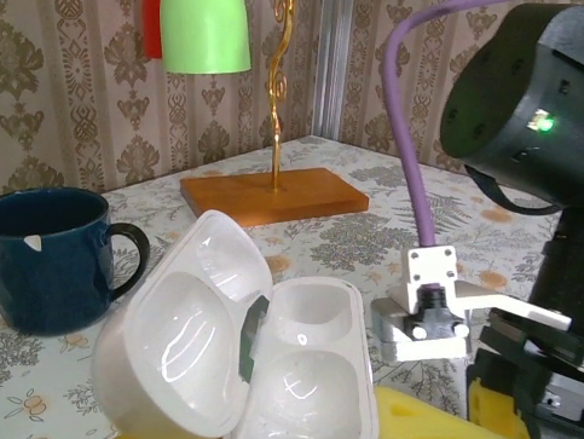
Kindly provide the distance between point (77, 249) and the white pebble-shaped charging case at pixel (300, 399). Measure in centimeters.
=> 29.8 centimeters
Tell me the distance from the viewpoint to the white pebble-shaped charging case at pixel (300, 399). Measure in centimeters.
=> 6.8 centimeters
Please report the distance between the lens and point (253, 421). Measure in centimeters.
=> 6.3 centimeters
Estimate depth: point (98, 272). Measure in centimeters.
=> 34.9 centimeters
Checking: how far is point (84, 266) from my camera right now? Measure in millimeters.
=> 335 millimeters
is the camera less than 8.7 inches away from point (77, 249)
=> no
